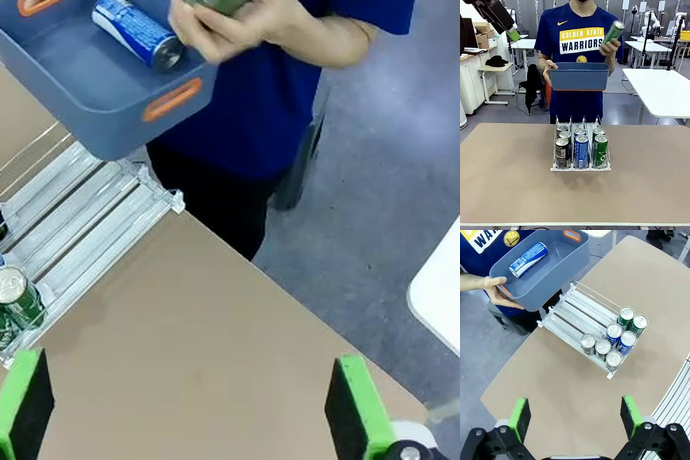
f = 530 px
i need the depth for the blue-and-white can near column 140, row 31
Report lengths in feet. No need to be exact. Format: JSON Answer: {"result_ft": 2}
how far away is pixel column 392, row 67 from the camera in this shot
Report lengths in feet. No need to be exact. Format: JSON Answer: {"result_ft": 7}
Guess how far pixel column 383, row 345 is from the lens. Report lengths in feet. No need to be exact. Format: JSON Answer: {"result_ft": 6}
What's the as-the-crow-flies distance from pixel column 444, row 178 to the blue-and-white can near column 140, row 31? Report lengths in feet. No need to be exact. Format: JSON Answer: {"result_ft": 6}
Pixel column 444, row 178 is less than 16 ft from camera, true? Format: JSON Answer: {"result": true}
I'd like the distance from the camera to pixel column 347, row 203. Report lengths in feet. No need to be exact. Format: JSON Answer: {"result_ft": 6}
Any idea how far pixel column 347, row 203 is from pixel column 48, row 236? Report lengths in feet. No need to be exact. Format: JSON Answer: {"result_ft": 4}
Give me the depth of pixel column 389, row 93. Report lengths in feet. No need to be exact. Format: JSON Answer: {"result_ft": 7}
